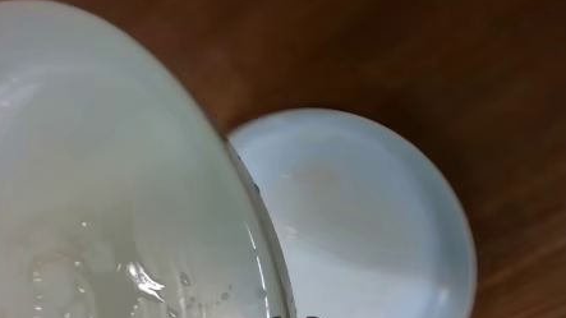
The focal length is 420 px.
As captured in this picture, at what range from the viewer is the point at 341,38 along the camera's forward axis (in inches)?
10.06

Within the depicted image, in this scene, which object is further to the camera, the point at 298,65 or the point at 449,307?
the point at 298,65

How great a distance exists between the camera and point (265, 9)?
27.1cm

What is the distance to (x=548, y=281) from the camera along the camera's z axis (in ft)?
0.730

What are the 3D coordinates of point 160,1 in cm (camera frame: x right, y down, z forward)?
(-8.4, -10.8, 29.5)

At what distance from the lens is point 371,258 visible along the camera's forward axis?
0.823ft

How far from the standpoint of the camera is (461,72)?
9.21 inches

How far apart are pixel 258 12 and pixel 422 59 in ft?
0.352

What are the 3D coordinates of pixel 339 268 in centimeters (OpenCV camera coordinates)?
(3.6, 7.0, 25.8)

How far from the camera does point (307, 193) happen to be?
0.261 m

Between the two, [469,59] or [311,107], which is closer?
[469,59]

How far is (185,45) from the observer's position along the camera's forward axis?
0.951 ft

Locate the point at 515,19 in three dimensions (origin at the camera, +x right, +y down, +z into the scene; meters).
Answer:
(0.127, -0.076, 0.225)

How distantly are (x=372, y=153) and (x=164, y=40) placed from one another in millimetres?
165

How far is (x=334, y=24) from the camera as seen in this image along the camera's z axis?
10.10 inches

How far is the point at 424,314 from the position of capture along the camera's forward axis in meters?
0.243

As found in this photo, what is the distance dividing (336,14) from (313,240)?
14.0 centimetres

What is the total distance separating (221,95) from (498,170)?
178 mm

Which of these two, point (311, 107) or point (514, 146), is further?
point (311, 107)

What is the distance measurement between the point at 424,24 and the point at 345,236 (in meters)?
0.133

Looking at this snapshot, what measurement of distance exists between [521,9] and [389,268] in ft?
0.535
